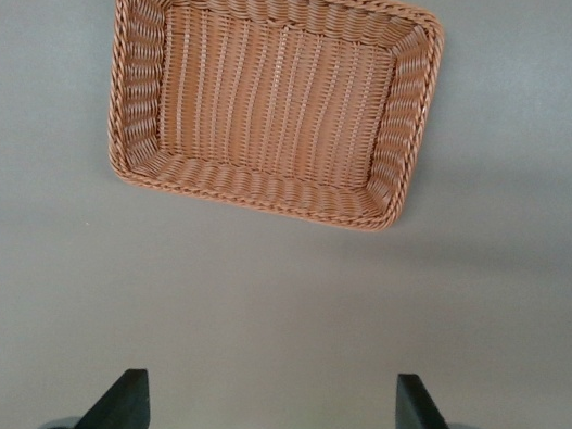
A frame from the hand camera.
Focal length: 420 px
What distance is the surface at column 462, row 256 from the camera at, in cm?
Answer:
It's roughly 56.8cm from the lens.
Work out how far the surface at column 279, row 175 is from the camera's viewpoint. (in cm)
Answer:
It's 54.6cm away.
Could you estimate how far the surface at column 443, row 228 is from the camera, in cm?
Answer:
It's 55.9cm away.
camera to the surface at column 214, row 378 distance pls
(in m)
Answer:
0.628m from the camera.
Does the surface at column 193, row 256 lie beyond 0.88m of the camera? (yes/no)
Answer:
No
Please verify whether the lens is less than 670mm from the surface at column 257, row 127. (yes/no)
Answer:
Yes
